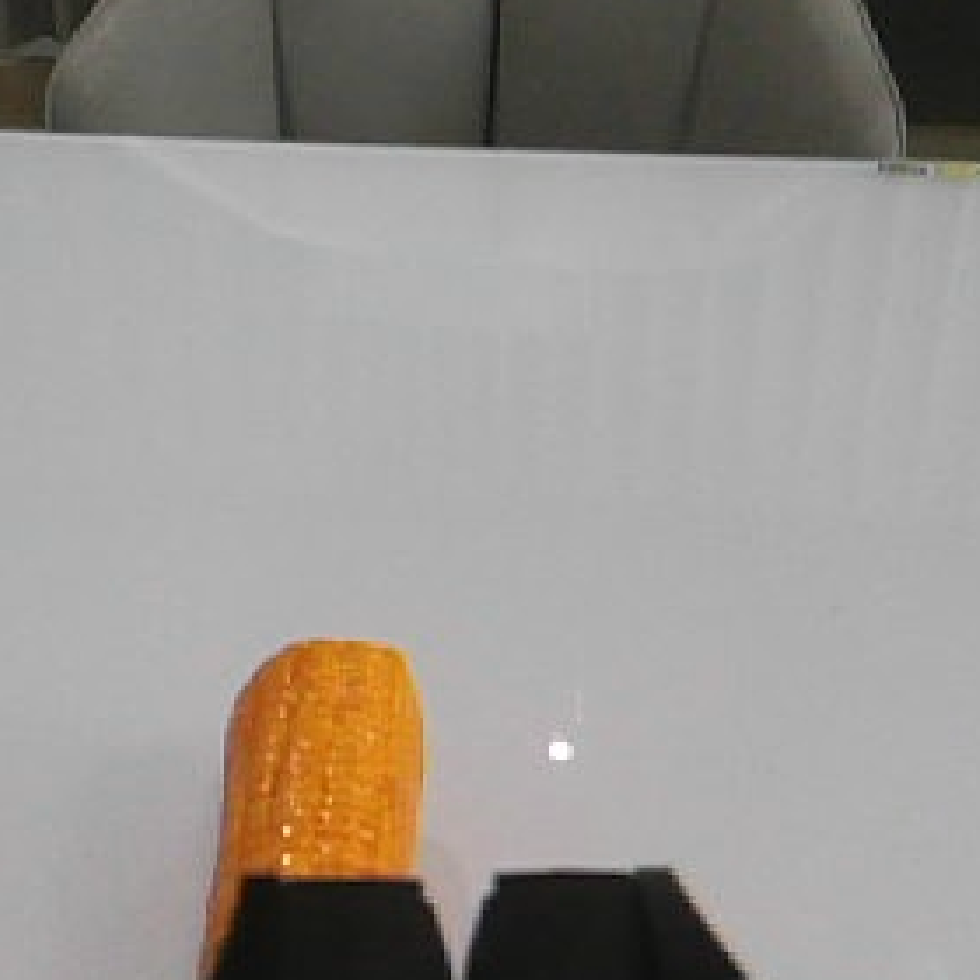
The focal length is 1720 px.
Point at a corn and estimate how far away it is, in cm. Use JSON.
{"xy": [323, 768], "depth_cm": 34.7}
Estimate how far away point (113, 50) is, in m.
0.974
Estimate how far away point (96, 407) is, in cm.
60.0
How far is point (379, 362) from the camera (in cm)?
64.0
